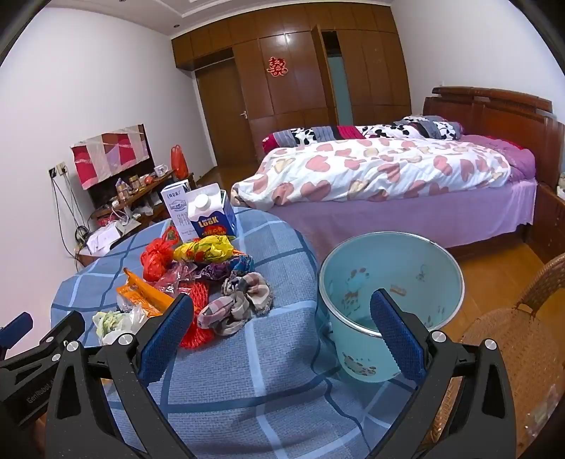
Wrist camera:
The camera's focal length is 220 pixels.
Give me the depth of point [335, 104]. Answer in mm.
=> 2661 mm
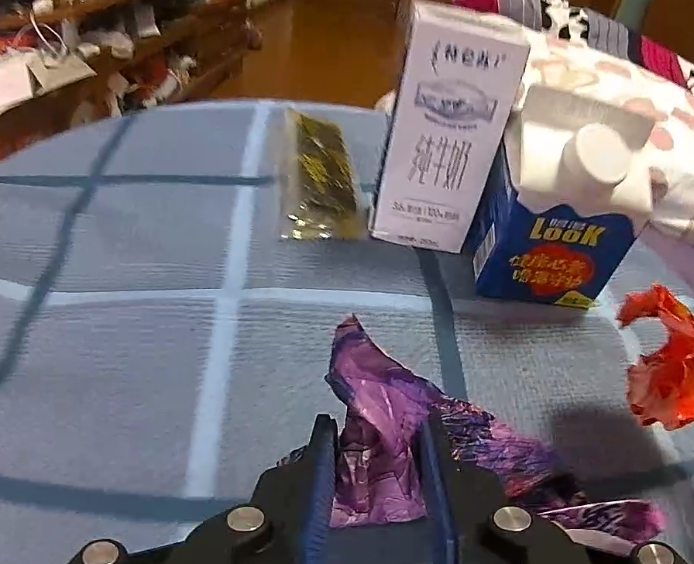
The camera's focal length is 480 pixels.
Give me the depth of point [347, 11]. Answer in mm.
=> 3310 mm
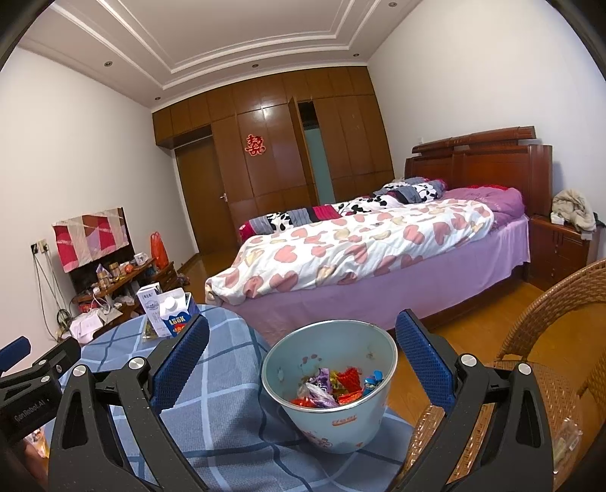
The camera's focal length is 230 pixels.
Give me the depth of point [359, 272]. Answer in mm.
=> 898 mm
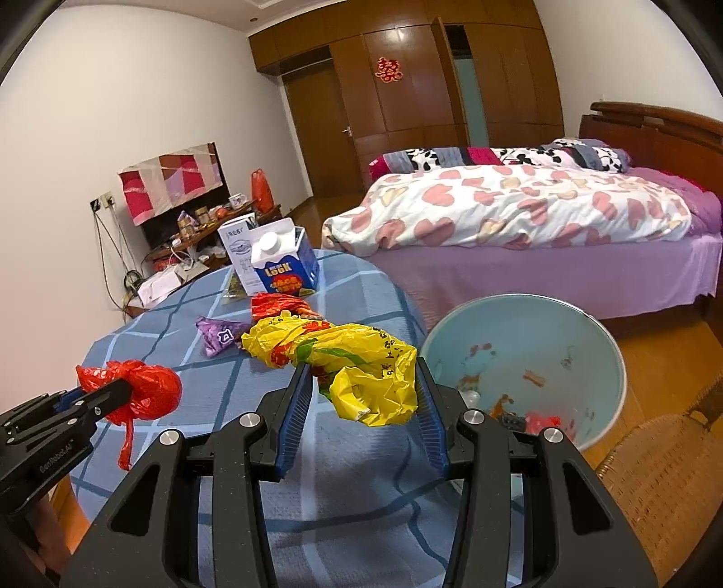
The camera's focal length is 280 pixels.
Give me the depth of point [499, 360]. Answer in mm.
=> 351 mm
